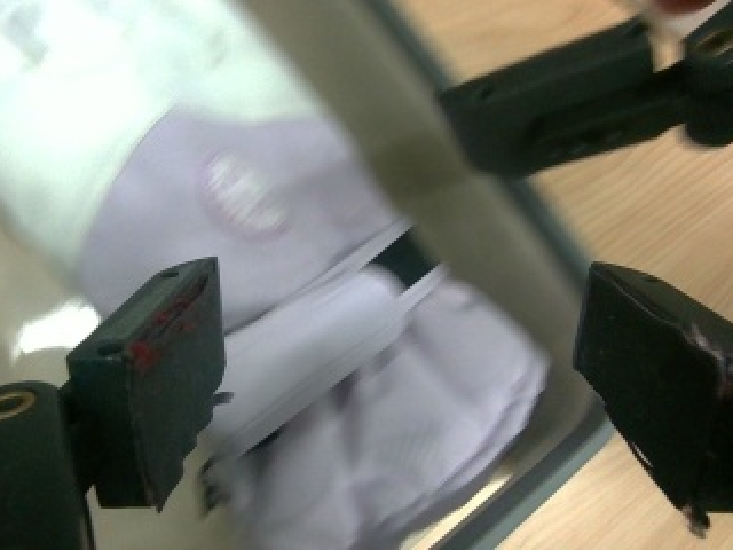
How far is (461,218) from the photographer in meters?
0.192

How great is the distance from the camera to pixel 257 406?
120 millimetres

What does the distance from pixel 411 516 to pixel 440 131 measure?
130 mm

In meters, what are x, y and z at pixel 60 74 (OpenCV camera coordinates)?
(-0.085, -0.056, 0.134)

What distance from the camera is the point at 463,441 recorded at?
0.477ft

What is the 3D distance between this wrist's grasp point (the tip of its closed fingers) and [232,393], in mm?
46

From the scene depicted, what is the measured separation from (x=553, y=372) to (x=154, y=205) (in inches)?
5.41

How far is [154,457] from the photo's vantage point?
0.070 metres

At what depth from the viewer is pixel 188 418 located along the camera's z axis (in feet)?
0.268

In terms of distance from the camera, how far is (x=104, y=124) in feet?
0.436

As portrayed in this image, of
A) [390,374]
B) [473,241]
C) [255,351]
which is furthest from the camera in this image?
[473,241]

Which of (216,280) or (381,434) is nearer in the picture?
(216,280)

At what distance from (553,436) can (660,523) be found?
127 millimetres

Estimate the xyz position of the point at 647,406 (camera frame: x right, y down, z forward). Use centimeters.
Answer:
(4.5, 2.1, 8.0)

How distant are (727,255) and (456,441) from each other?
0.836ft

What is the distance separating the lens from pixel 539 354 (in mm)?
177

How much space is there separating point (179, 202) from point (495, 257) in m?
0.113

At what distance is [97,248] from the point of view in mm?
128

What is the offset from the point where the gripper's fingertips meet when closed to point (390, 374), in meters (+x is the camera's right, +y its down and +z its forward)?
(0.000, 0.023, 0.035)

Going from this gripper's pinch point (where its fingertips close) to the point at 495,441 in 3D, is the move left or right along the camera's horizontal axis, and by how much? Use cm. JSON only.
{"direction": "right", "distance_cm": 3.1}

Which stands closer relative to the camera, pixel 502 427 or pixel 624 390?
pixel 624 390

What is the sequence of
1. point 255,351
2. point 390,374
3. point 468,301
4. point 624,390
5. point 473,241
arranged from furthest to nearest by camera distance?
point 473,241
point 468,301
point 390,374
point 255,351
point 624,390

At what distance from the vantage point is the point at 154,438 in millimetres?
70

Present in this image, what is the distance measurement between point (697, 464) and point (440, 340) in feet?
0.299

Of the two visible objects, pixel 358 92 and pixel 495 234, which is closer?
pixel 495 234

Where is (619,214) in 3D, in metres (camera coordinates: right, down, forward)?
(0.147, -0.035, 0.290)

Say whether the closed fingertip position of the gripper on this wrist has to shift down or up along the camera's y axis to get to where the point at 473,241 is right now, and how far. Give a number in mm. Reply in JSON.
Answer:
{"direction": "up", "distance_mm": 19}
